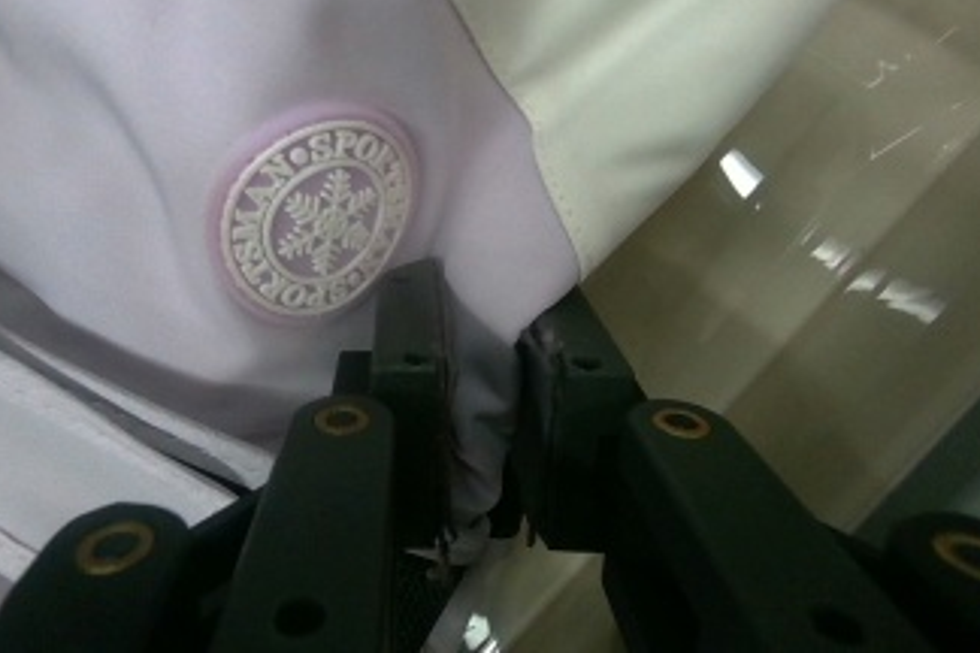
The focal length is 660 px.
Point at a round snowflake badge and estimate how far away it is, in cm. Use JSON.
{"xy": [319, 213], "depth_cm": 8.4}
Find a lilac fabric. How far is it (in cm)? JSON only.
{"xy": [116, 185], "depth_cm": 8.1}
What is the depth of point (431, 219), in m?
0.090
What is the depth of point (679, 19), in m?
0.080
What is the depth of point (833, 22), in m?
0.149
